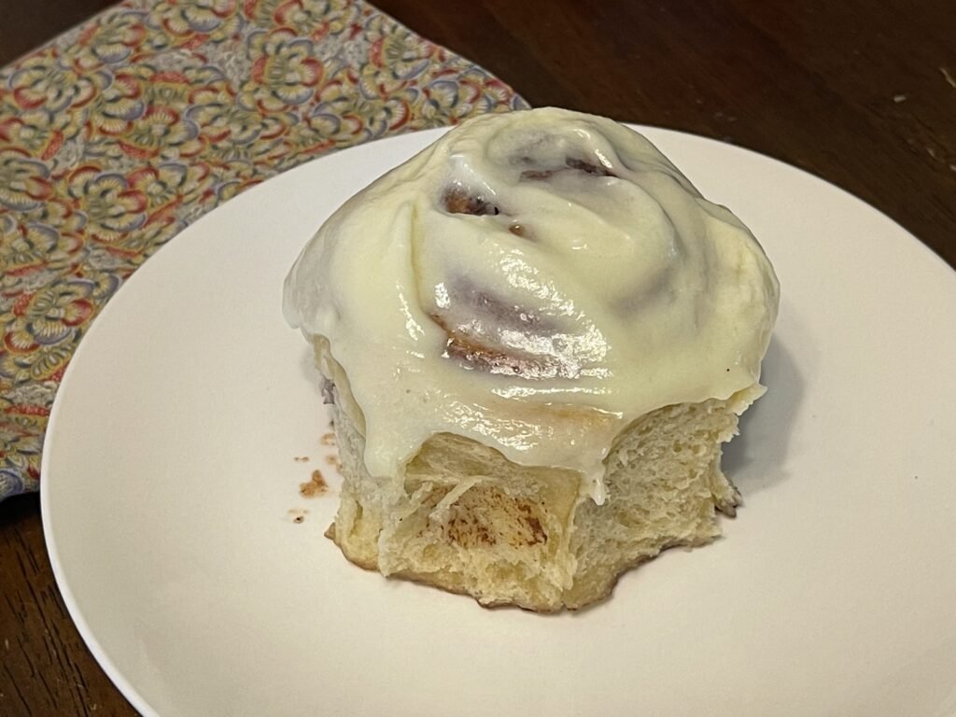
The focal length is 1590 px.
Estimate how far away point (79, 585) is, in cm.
29.7
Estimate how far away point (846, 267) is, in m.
0.358
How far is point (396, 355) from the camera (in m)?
0.296
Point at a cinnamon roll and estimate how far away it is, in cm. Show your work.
Location: (532, 357)
Endpoints: (483, 601), (586, 116)
Span in pixels = √((586 - 483)² + (601 - 116)²) = 496 px
Real span ≈ 9.5 cm
Distance from the camera = focal length · real span / span in pixels = 1590 · 9.5 / 496 = 30.5 cm
